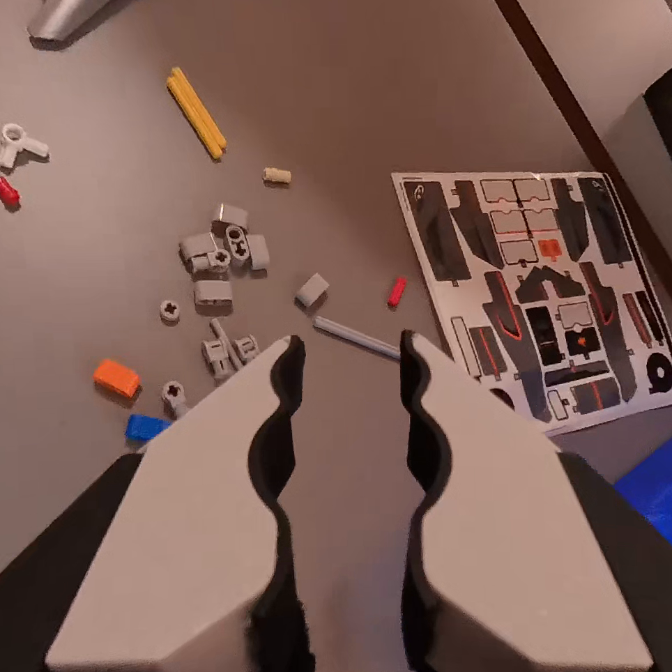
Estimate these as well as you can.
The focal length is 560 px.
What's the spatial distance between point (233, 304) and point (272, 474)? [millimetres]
about 147 millimetres
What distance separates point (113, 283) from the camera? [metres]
about 0.226 metres
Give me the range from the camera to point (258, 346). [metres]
about 0.233 metres
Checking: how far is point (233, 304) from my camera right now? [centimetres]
about 24.1 centimetres
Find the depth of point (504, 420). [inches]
about 3.9 inches
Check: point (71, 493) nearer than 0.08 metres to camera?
no
